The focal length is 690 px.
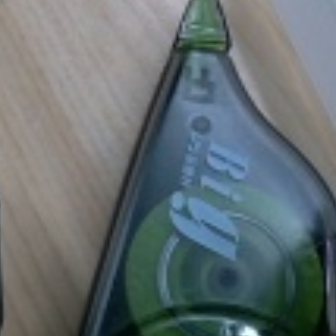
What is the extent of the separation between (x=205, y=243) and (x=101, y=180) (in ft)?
0.119

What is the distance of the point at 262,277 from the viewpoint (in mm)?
88

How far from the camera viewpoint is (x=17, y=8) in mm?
127

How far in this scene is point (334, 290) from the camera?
9.1 centimetres

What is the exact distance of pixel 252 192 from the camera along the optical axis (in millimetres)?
92

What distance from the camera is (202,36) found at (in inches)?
3.86

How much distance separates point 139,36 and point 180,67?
0.115ft

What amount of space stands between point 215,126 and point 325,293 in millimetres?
26

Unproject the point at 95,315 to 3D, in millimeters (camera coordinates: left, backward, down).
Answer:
(9, -87, 19)

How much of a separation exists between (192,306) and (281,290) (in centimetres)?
1.1

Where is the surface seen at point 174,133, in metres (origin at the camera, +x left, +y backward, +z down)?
(-0.001, -0.094, -0.005)

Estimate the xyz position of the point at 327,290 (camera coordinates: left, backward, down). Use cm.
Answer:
(-2.1, -9.0, 1.6)

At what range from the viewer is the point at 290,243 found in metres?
0.090

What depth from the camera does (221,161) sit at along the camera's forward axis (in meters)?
0.093

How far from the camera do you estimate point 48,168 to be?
0.120 m

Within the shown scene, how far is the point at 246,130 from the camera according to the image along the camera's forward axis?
0.095 metres

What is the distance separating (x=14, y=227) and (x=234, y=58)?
52mm
